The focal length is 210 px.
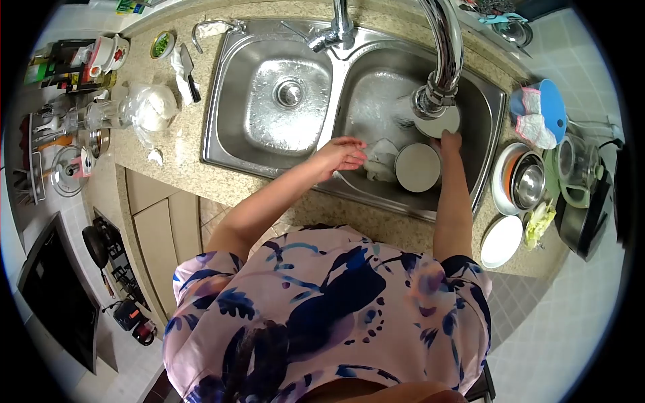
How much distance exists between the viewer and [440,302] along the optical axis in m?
0.185

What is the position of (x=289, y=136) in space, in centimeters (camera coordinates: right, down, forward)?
(-8.2, -19.3, 63.9)

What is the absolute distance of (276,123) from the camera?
62.9cm

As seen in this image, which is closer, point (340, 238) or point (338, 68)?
point (340, 238)

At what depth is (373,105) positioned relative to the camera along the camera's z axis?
23.23 inches

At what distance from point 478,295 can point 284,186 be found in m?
0.358

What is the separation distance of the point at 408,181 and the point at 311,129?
0.338 m

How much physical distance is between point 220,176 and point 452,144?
0.614m

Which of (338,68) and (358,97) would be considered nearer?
(338,68)

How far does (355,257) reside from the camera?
27.1 cm

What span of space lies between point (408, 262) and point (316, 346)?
0.500 feet

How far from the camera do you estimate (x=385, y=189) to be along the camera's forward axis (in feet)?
1.956

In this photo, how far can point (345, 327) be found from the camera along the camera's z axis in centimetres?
17.6

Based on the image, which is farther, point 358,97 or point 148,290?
point 148,290

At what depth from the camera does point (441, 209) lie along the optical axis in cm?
38.2

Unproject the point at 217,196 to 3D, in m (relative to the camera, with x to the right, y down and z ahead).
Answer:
(-0.280, -0.002, 0.548)

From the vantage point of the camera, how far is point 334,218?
0.509 metres

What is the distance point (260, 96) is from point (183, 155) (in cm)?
31.0

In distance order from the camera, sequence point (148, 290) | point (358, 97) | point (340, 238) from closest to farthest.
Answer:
point (340, 238), point (358, 97), point (148, 290)

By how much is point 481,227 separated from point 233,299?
2.034 feet

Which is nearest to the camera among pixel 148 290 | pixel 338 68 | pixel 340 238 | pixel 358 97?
pixel 340 238

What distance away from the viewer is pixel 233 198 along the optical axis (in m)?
0.540

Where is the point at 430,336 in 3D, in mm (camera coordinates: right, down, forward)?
(122, 148, 157)
